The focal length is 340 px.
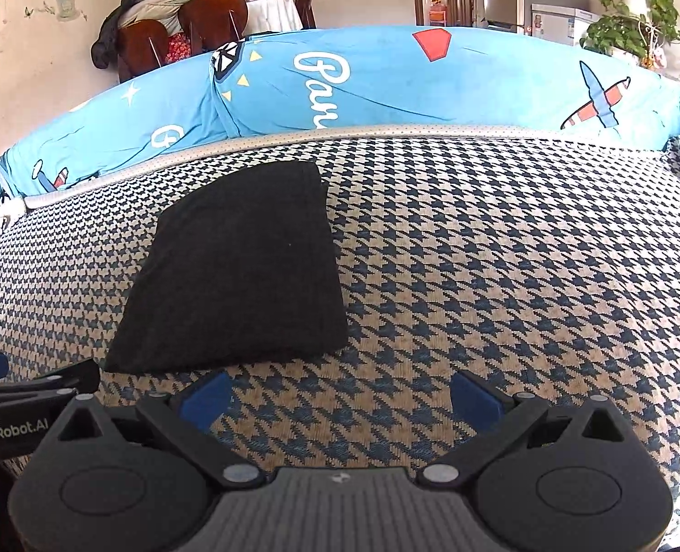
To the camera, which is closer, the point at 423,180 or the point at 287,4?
the point at 423,180

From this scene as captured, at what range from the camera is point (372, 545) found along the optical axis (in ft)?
0.122

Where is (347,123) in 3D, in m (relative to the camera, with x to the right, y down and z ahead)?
(0.012, -0.237, 0.490)

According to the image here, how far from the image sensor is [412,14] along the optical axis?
3.049 m

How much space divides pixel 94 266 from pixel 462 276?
42.1cm

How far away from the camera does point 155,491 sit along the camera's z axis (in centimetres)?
4.3

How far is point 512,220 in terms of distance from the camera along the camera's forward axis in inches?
12.23

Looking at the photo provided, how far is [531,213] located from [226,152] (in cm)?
44.3

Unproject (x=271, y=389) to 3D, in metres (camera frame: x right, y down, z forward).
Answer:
(-0.046, 0.075, 0.214)

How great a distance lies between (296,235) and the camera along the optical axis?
0.279 m

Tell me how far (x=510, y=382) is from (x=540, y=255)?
141mm

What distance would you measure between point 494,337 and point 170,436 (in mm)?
216

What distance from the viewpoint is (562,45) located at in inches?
15.01

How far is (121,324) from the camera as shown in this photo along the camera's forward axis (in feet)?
0.840

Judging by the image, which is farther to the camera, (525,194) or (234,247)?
(525,194)

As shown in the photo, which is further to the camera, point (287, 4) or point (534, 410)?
point (287, 4)

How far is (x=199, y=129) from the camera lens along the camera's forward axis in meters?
0.505

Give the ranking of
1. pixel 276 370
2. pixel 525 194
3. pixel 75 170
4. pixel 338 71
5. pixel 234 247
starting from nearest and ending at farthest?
pixel 276 370
pixel 234 247
pixel 525 194
pixel 338 71
pixel 75 170

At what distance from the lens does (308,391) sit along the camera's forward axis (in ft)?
0.688

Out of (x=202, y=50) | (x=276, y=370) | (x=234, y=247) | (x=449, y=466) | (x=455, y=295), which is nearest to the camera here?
(x=449, y=466)

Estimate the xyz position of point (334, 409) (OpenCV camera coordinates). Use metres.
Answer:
(-0.003, 0.082, 0.199)

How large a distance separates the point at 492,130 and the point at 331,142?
246 mm

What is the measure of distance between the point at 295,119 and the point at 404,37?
0.217 meters
